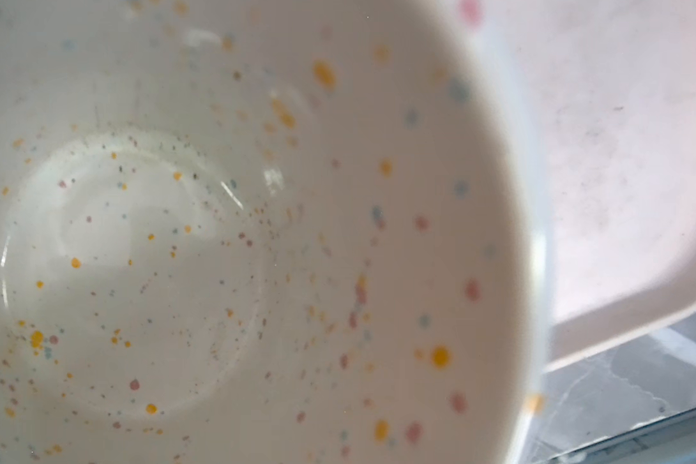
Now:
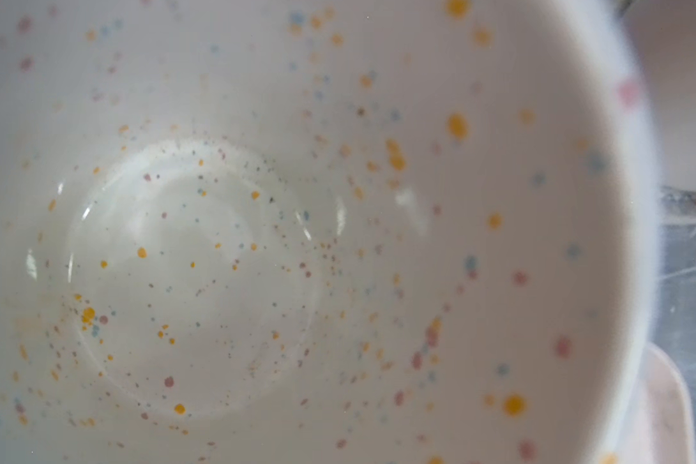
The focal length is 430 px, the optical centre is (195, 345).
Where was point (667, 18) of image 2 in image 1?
out of view
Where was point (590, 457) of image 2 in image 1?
moved
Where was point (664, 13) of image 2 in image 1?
out of view
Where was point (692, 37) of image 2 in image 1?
out of view
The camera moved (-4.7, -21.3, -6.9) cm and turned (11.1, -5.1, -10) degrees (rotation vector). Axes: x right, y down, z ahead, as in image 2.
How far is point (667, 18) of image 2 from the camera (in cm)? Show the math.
Same point in image 1: out of view, so can't triangulate
Depth ≈ 14.8 cm
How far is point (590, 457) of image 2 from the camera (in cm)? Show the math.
Same point in image 1: it moved, so can't triangulate
Depth ≈ 4.6 cm
